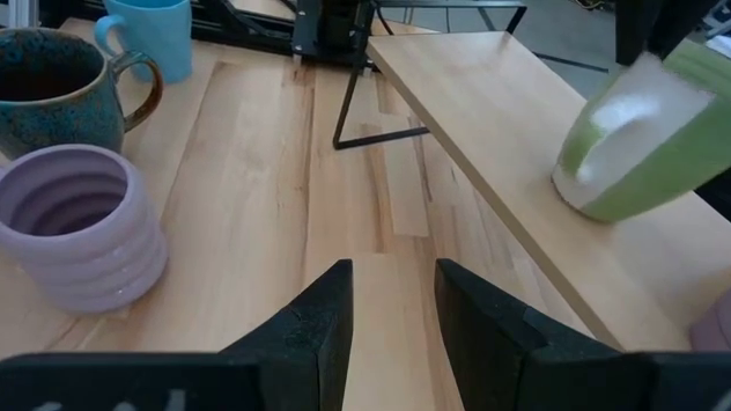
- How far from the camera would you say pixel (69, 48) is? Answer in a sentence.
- Seen from the camera, pixel (69, 48) lies at a depth of 31.5 centimeters.
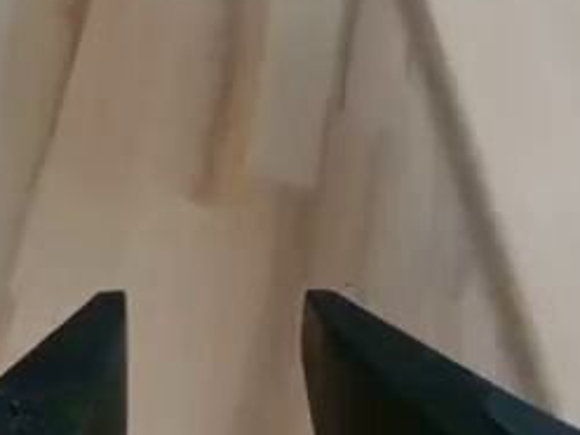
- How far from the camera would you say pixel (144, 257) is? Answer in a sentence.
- Seen from the camera, pixel (144, 257) lies at a depth of 33.8 centimeters.
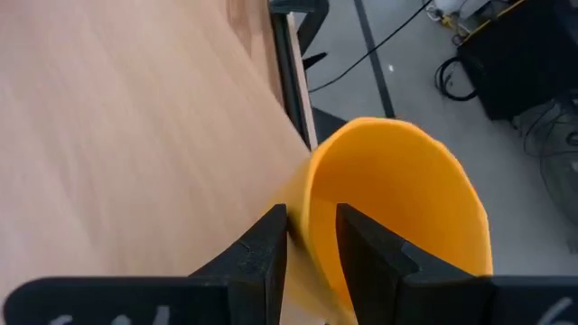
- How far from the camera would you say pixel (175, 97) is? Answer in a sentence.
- Seen from the camera, pixel (175, 97) lies at a depth of 20.2 centimeters.
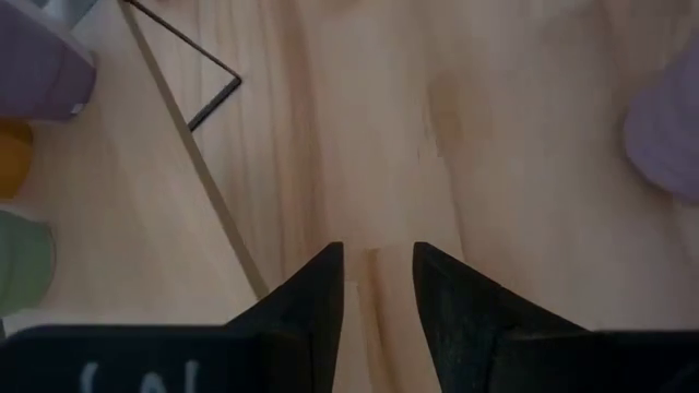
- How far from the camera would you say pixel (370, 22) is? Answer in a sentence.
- Seen from the camera, pixel (370, 22) lies at a depth of 34.3 centimeters.
